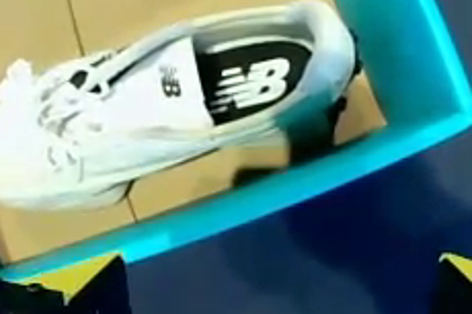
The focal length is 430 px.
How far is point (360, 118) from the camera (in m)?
0.33
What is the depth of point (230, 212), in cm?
18.7
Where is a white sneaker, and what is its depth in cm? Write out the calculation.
Location: (93, 124)
Endpoints: (146, 37), (176, 163)
Size in the image = sqrt((176 - 146)^2 + (163 - 37)^2) = 130 px
Physical size ≈ 7.3 cm
Distance = focal length * physical size / size in the image = 430 * 7.3 / 130 = 24.1 cm
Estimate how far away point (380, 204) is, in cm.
32.9
